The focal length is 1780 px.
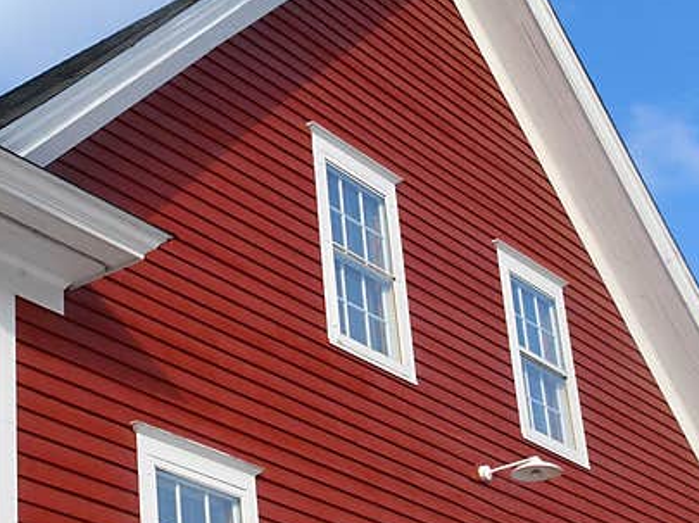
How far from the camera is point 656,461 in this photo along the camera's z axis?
16606mm

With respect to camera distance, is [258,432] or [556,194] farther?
[556,194]

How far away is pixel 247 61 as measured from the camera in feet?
43.5

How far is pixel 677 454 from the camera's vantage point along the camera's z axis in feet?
55.9

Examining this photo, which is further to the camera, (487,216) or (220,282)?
(487,216)

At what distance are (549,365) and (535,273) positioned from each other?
905 mm

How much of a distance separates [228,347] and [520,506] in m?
3.51

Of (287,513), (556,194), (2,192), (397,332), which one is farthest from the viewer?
(556,194)

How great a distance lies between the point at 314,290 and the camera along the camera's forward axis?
12.9 m

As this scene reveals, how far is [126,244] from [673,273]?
7957 millimetres

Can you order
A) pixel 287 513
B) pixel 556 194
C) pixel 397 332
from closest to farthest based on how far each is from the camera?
pixel 287 513, pixel 397 332, pixel 556 194

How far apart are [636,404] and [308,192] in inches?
191

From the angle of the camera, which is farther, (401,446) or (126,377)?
(401,446)

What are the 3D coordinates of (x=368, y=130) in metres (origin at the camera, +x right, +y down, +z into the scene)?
(0.15, -1.06, 14.49)

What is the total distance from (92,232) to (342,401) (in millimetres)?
3061

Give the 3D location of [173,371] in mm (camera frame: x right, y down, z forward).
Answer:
(-1113, 699, 11205)

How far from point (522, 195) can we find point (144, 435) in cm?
657

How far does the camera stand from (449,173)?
15.3 meters

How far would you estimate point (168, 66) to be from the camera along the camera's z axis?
12120mm

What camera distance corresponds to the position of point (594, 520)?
15.2 metres

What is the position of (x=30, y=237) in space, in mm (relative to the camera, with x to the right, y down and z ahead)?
(-1822, -140, 10063)

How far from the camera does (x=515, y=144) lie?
16.7m

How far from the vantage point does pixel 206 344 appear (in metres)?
11.6
